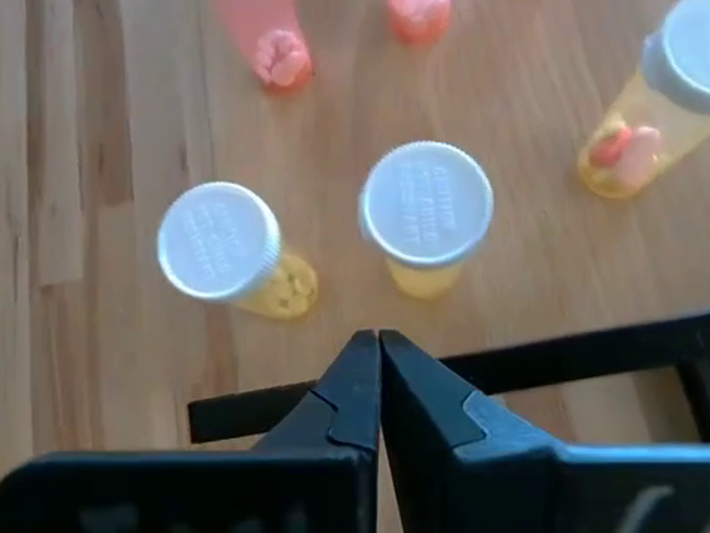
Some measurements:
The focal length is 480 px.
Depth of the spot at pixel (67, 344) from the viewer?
0.328m

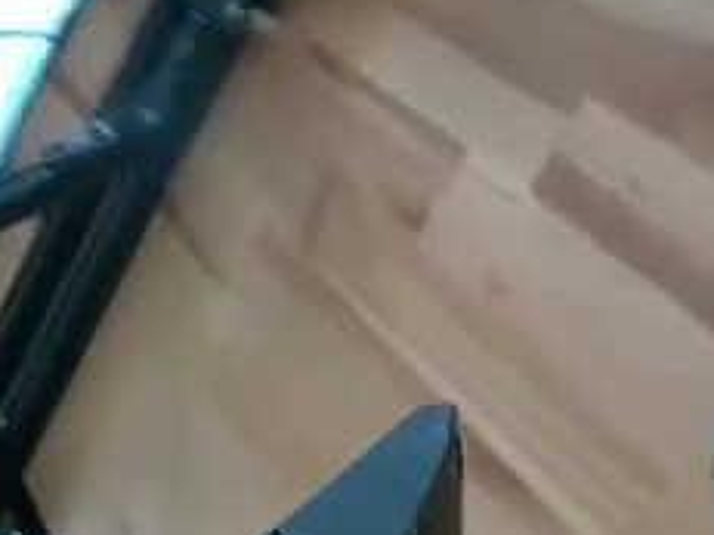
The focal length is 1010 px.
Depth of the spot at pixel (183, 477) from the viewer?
0.512m

